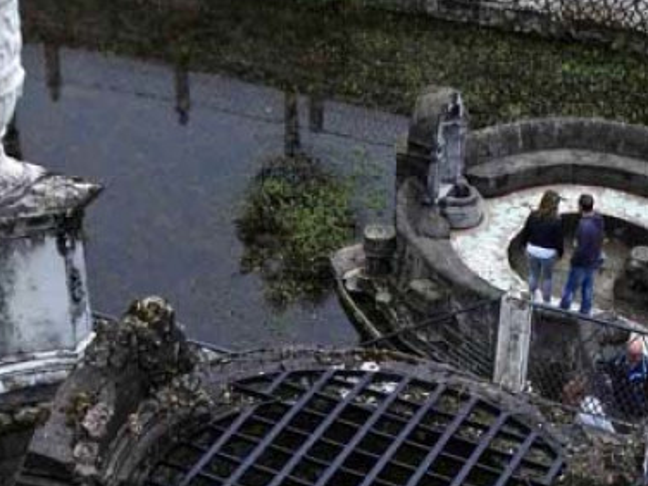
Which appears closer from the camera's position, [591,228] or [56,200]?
[56,200]

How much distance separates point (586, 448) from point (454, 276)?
6800 millimetres

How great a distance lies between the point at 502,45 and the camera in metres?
21.4

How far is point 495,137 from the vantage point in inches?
654

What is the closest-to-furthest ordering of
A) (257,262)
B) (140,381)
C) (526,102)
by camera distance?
(140,381) → (257,262) → (526,102)

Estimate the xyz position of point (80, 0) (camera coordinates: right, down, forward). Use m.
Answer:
(-3.85, -3.83, 22.40)

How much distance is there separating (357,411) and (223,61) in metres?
12.9

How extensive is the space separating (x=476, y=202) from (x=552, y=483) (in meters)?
8.67

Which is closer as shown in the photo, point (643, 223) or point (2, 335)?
point (2, 335)

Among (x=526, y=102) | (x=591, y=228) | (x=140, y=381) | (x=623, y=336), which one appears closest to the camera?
(x=140, y=381)

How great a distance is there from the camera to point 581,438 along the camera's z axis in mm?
7921

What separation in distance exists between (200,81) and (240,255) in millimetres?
4600

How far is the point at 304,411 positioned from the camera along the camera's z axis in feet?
27.4

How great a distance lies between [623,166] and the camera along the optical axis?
54.5 feet

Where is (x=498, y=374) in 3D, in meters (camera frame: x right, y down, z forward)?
(1.48, 1.12, 11.91)

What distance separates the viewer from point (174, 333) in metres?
7.95

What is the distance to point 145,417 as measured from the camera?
7865 millimetres

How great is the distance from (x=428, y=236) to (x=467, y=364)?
233 centimetres

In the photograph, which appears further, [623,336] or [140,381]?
[623,336]

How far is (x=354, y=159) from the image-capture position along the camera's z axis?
18228mm

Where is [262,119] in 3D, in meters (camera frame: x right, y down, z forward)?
(-0.83, -1.67, 19.13)

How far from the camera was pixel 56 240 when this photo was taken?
8.89 metres

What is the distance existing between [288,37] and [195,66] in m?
1.68
